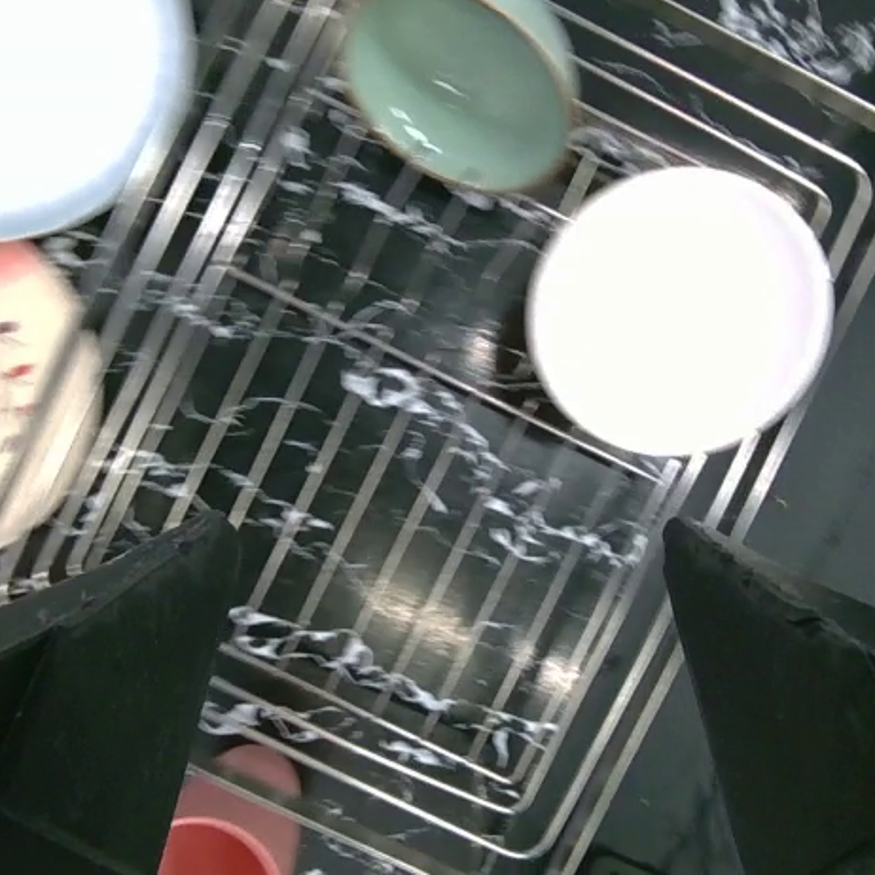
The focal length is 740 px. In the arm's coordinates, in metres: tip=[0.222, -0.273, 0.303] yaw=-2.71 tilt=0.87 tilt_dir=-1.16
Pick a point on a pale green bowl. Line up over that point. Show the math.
Pale green bowl: pixel (455, 61)
Where the gripper would land: (445, 463)
Error right in the picture ≈ 0.003 m
Error up in the picture ≈ 0.197 m
Picture right, in the arm's axes = (cos(yaw), sin(yaw)) = (cos(-2.71), sin(-2.71)) = (-0.908, -0.418)
Picture up, in the arm's axes = (-sin(yaw), cos(yaw)) = (0.418, -0.908)
Move = error right · picture right + error up · picture up = 0.003 · (-0.908, -0.418) + 0.197 · (0.418, -0.908) = (0.080, -0.180) m
New position = tip + move = (0.222, -0.273) + (0.080, -0.180) = (0.302, -0.453) m
Distance to move = √(0.080² + (-0.180)²) = 0.197 m
Lined up already (within 0.02 m)? 0.197 ≥ 0.02, so no
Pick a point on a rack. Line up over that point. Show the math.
Rack: pixel (451, 642)
Where the gripper would land: (445, 463)
Error right in the picture ≈ 0.006 m
Error up in the picture ≈ -0.107 m
Picture right, in the arm's axes = (cos(yaw), sin(yaw)) = (cos(-2.71), sin(-2.71)) = (-0.908, -0.418)
Picture up, in the arm's axes = (-sin(yaw), cos(yaw)) = (0.418, -0.908)
Move = error right · picture right + error up · picture up = 0.006 · (-0.908, -0.418) + (-0.107) · (0.418, -0.908) = (-0.050, 0.095) m
New position = tip + move = (0.222, -0.273) + (-0.050, 0.095) = (0.172, -0.178) m
Distance to move = √((-0.050)² + 0.095²) = 0.107 m
Lined up already (within 0.02 m)? 0.107 ≥ 0.02, so no
